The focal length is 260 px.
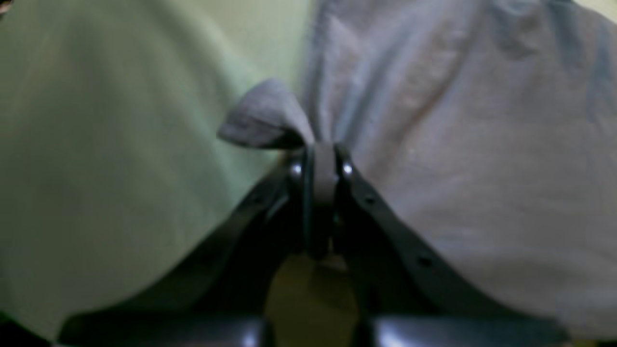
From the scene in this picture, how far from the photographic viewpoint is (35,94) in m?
0.23

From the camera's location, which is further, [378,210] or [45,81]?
[45,81]

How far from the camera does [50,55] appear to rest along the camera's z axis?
23.4 centimetres

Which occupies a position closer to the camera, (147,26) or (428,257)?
(428,257)

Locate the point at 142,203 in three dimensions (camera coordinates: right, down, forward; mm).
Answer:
(-137, 22, 210)

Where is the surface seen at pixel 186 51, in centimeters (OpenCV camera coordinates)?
(-11.9, -11.7, 24.4)

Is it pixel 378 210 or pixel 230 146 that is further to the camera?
pixel 230 146

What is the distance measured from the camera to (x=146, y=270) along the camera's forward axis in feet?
0.65

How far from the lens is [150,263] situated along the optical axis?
199 mm

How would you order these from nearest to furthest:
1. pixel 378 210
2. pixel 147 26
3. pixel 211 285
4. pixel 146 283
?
pixel 211 285
pixel 378 210
pixel 146 283
pixel 147 26

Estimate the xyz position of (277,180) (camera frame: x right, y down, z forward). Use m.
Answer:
(-0.013, 0.002, 0.097)

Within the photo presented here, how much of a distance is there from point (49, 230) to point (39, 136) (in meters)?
0.08

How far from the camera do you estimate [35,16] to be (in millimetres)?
243

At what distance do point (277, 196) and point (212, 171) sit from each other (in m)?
0.15

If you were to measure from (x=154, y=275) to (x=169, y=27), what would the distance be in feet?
0.73

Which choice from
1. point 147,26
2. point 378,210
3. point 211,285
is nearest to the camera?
point 211,285

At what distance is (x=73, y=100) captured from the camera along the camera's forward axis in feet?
0.74

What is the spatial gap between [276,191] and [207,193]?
0.15 meters

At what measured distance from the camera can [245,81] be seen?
0.794ft

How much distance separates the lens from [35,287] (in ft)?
0.62

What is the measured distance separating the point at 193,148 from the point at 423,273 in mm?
213

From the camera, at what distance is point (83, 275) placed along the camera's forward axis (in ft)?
0.63

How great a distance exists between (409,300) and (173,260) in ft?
0.64
